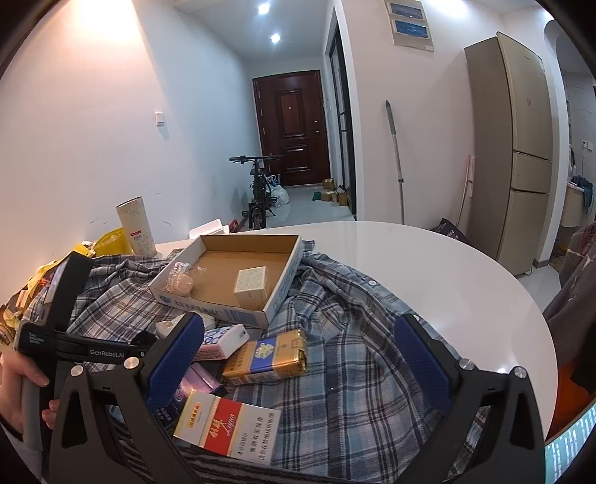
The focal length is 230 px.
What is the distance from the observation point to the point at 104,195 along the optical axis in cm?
74.9

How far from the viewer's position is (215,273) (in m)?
0.420

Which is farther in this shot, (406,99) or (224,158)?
(224,158)

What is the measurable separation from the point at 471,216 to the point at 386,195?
2.602ft

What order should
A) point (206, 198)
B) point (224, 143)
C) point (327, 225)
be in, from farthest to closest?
point (224, 143)
point (206, 198)
point (327, 225)

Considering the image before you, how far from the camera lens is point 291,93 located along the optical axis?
335.8 cm

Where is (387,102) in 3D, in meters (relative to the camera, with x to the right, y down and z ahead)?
(0.587, -0.944, 1.179)

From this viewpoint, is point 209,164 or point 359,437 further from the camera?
point 209,164

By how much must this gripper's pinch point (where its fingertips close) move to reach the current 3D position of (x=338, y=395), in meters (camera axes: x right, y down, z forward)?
(0.039, 0.108, 0.061)

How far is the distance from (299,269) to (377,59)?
1534 millimetres

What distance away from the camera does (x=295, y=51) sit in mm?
2668

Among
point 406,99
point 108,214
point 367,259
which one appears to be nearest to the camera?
point 367,259

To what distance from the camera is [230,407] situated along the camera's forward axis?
159 mm

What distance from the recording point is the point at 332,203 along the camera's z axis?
3.112 metres

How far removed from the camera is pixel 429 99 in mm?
1131

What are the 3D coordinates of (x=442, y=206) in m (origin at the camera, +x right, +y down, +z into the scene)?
(1.114, -0.323, 1.476)

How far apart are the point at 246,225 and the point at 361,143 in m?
1.717

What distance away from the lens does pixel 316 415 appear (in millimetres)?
178

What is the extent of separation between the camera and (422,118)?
1.209m

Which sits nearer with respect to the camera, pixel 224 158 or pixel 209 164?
pixel 209 164

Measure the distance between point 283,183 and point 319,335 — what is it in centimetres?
410.6

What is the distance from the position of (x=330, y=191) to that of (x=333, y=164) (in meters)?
0.714

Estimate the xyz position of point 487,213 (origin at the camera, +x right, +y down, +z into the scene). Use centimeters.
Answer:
(138.9, -26.0, 122.6)

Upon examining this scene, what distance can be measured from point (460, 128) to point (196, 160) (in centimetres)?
207.9

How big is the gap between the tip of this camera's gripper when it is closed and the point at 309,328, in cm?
15.1

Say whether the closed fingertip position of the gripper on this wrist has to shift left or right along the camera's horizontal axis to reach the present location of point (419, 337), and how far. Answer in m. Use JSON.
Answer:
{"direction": "right", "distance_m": 0.050}

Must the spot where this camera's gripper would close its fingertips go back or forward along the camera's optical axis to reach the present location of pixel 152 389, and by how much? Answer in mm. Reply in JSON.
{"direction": "back", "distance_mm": 73}
